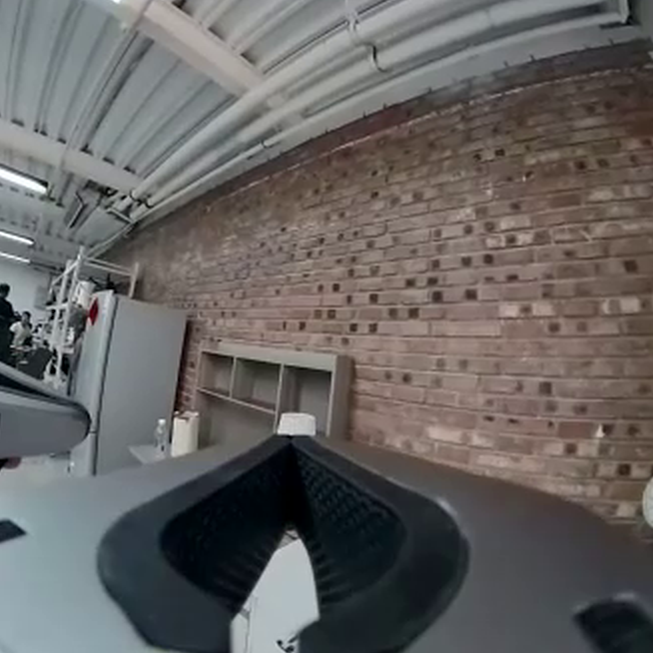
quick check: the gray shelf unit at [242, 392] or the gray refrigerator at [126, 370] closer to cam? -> gray shelf unit
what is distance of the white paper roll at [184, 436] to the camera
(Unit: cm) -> 129.5
